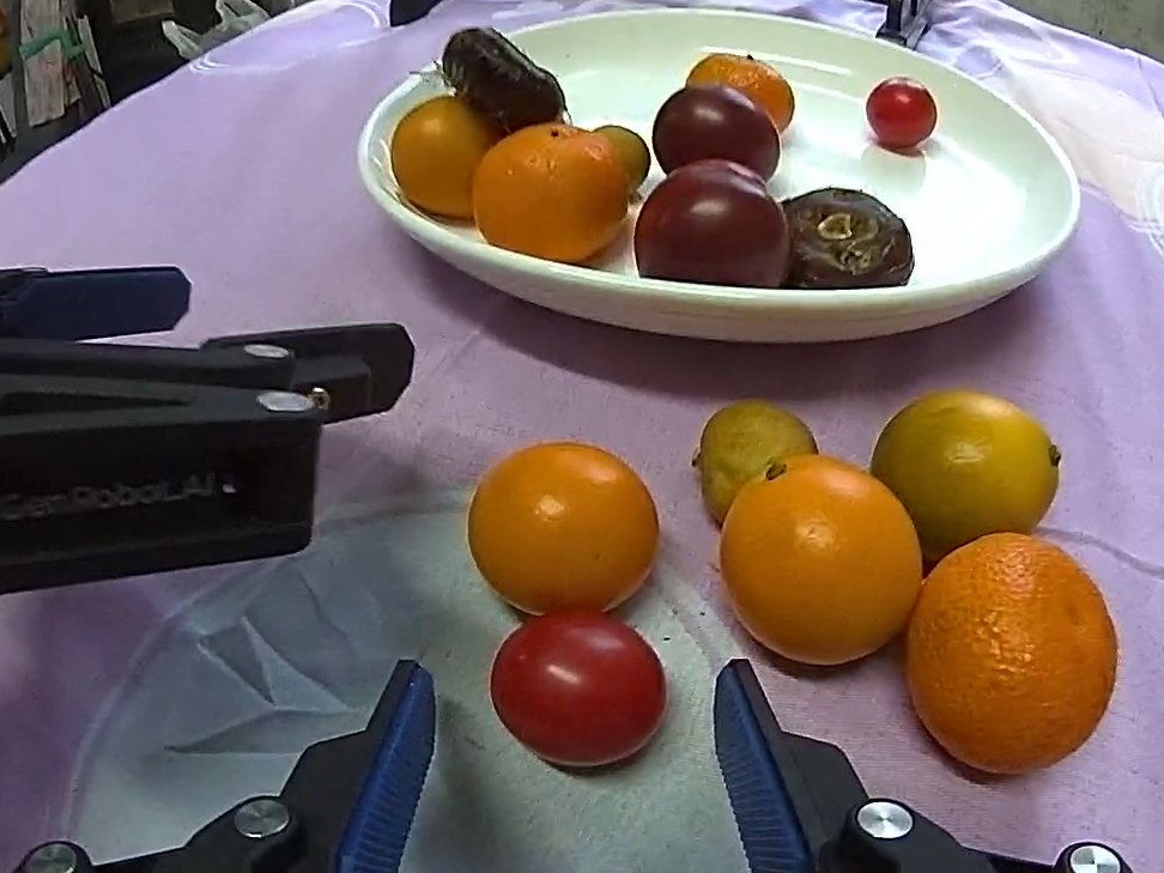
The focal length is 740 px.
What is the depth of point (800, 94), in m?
0.287
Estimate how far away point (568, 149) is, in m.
0.188
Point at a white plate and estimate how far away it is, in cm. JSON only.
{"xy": [988, 198], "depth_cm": 22.6}
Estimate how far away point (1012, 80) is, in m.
0.305
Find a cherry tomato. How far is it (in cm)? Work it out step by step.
Position in the image: (575, 684)
Opposite edges: (491, 688), (665, 688)
Span in pixels = 665 - 491 = 174 px
Actual span: about 3.0 cm
Depth = focal length * actual span / span in pixels = 740 * 3.0 / 174 = 12.8 cm
